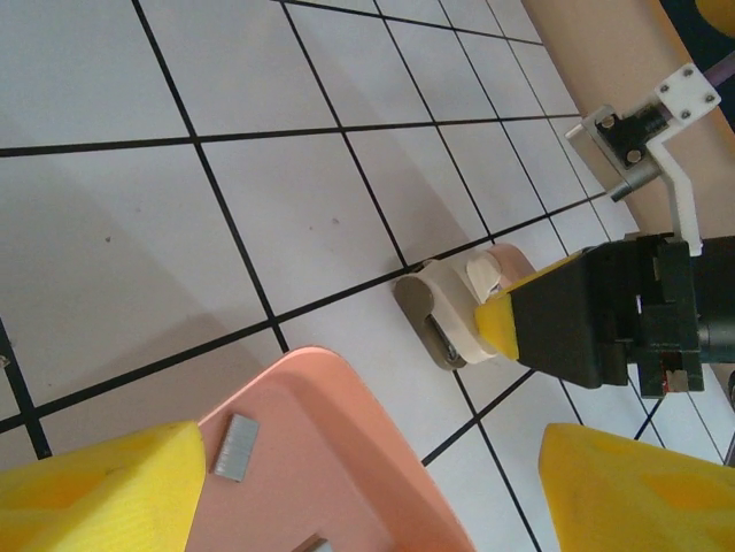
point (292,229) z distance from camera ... 0.245 m
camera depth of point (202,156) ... 0.228 m
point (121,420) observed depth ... 0.169 m
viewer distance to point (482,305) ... 0.242 m
